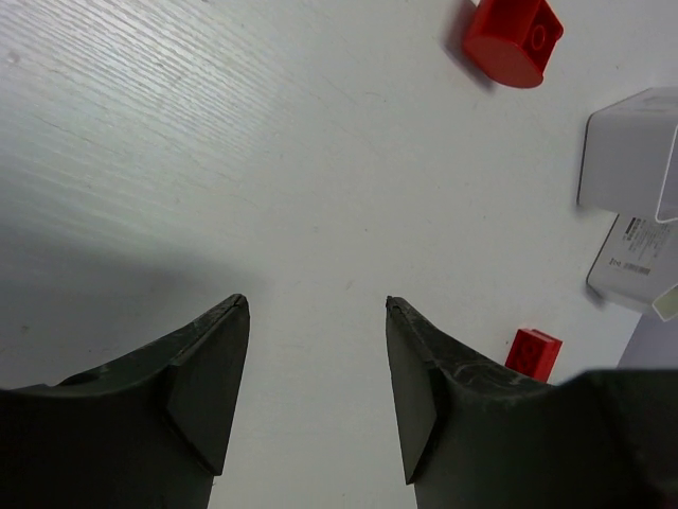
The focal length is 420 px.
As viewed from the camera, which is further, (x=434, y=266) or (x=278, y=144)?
(x=434, y=266)

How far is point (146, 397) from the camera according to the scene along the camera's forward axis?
0.226 ft

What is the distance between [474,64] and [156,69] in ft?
0.670

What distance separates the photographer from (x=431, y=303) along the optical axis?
33.0 centimetres

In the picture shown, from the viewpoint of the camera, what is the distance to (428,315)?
332mm

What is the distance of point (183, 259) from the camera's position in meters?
0.202

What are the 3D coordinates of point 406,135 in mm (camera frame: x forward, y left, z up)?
(260, -47, 77)

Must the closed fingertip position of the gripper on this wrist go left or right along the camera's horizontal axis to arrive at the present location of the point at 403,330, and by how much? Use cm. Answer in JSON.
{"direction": "right", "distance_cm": 2.4}

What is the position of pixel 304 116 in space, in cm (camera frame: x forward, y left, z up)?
(21.5, 1.4, 7.4)

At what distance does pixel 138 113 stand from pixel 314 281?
0.428 feet

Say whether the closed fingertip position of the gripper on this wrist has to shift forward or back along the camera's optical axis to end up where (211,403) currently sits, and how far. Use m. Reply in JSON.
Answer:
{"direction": "back", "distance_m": 0.046}

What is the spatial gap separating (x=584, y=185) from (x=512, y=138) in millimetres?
139

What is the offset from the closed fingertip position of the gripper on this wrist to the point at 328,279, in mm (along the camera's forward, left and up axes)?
(110, -4, 4)

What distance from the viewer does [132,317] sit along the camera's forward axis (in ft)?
0.642

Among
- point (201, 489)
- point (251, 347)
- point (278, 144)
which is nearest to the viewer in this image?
point (201, 489)

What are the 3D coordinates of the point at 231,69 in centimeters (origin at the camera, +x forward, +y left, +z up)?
(18.7, 4.5, 8.5)

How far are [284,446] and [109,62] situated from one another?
0.803 ft

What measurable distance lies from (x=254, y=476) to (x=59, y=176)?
21.7 cm

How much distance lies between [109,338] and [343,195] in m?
0.144

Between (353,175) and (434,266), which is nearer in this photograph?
(353,175)

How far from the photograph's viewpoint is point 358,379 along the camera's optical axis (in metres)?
0.306

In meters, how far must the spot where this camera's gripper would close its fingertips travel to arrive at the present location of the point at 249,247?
0.083

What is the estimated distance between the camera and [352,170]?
24.4cm

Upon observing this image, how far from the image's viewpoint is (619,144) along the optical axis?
1.214ft

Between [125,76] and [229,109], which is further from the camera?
[229,109]

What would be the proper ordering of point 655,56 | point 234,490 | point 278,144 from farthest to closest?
point 655,56 > point 234,490 > point 278,144

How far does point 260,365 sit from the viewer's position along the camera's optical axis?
0.249 m
